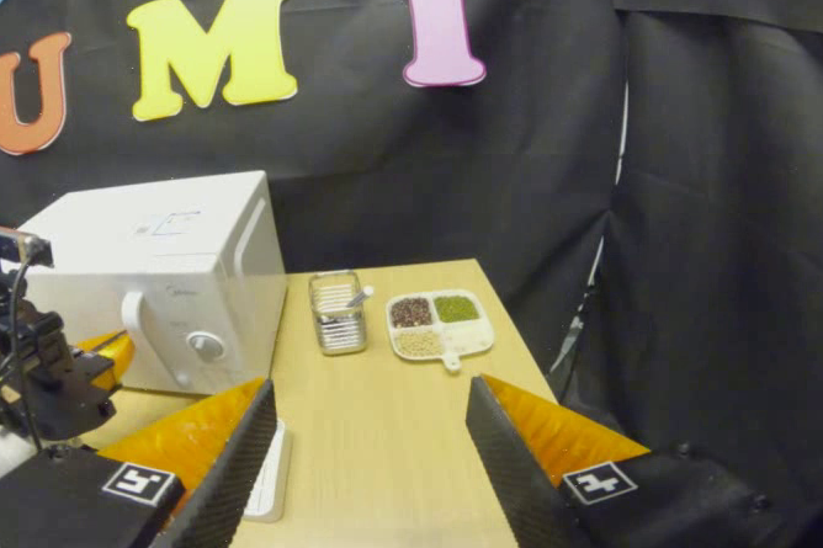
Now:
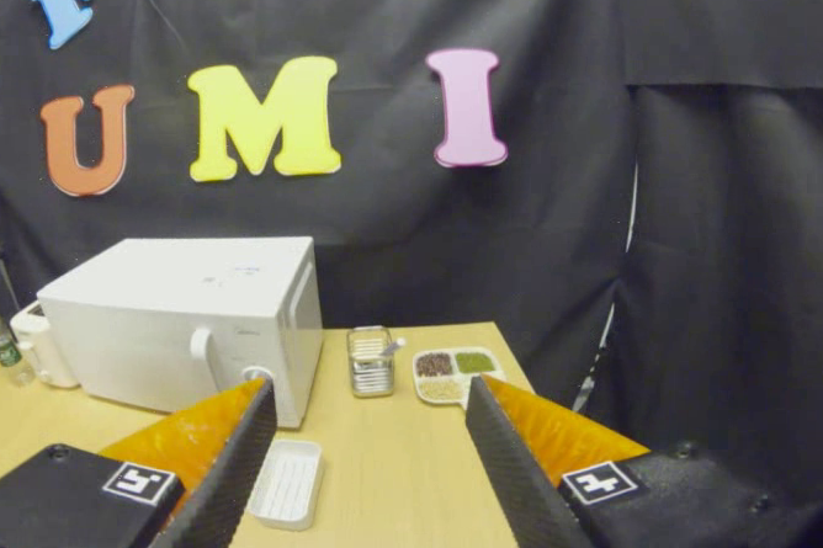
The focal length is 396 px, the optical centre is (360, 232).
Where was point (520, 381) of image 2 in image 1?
[507, 330]
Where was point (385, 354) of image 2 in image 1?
[353, 304]
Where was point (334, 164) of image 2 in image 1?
[290, 89]
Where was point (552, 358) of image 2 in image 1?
[539, 296]
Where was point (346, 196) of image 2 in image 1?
[305, 123]
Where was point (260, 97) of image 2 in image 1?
[205, 26]
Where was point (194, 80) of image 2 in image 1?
[133, 17]
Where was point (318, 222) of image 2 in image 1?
[275, 154]
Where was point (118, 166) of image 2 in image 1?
[59, 117]
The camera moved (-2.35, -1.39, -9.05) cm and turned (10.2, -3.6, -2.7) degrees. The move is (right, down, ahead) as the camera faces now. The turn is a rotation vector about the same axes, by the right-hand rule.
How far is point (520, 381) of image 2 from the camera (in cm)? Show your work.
Same point in image 1: (507, 330)
Lens distortion: too large to triangulate
Depth ≈ 59.8 cm
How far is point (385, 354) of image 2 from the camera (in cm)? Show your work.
Same point in image 1: (353, 304)
Lens distortion: too large to triangulate
Depth ≈ 61.1 cm
